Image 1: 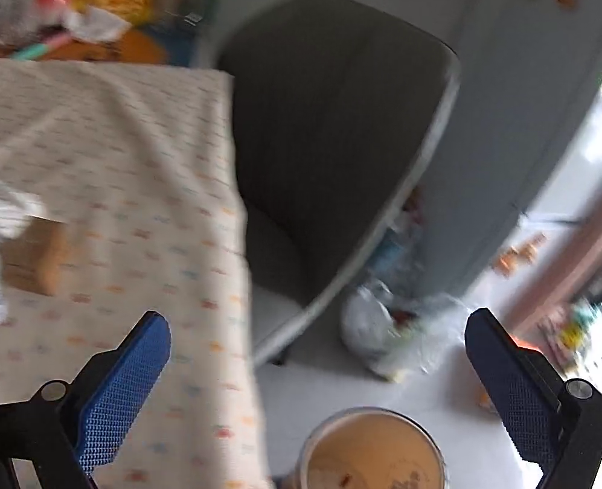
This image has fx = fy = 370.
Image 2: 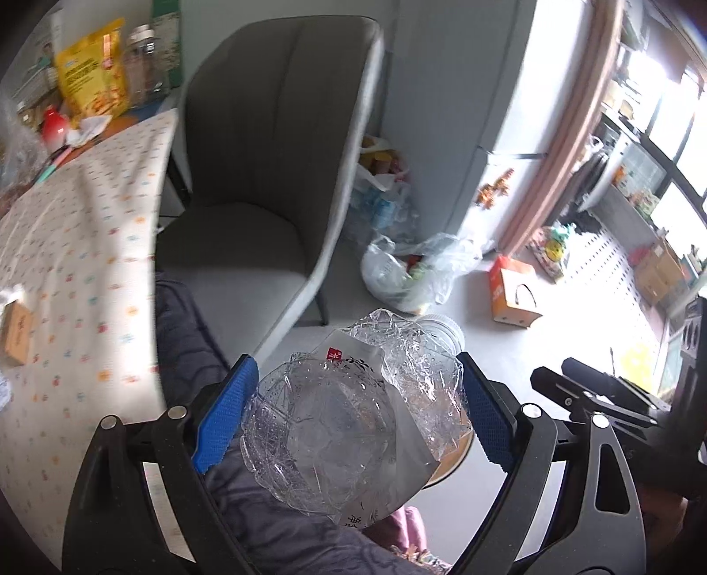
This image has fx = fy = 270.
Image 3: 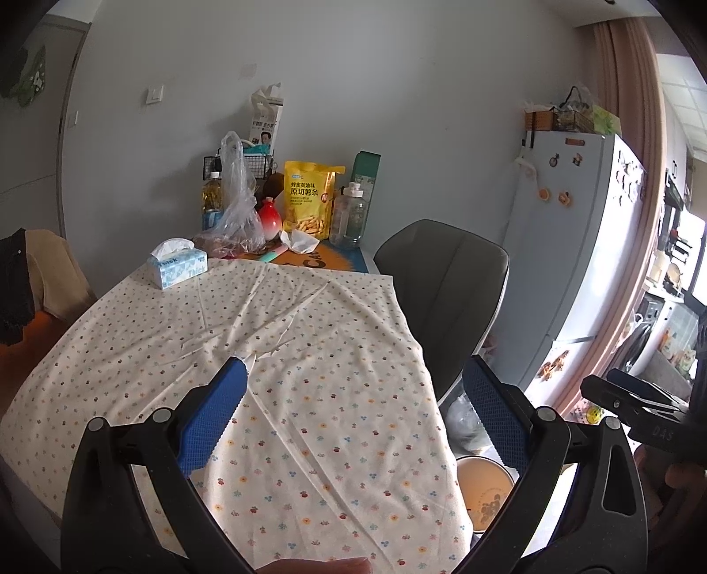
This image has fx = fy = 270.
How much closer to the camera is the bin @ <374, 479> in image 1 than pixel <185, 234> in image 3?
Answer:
47.3 cm
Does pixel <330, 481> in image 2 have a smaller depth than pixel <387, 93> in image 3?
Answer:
yes
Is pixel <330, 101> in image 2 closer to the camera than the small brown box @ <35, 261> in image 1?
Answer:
no
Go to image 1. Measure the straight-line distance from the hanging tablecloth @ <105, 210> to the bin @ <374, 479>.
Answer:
67.5 cm
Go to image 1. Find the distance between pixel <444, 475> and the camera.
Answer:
47.5 cm
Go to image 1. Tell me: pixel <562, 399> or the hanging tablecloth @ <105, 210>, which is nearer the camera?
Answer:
pixel <562, 399>
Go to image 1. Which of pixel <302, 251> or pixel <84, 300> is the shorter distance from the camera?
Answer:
pixel <84, 300>
